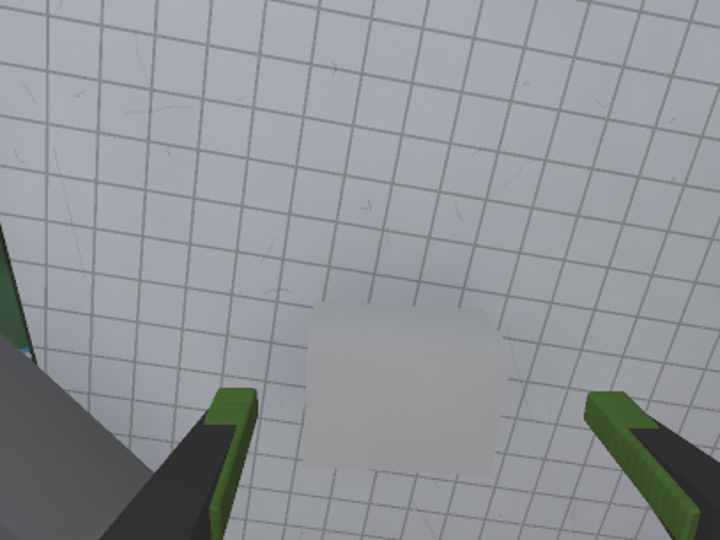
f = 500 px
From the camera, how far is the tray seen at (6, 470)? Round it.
Approx. 6 in
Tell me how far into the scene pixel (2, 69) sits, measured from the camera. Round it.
Approx. 6 in
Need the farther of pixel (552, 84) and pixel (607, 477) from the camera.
Pixel (607, 477)
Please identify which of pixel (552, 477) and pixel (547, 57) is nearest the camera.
Pixel (547, 57)
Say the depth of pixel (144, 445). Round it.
Approx. 7 in
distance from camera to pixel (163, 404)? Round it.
Approx. 7 in
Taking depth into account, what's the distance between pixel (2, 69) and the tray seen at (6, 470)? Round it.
Approx. 5 in
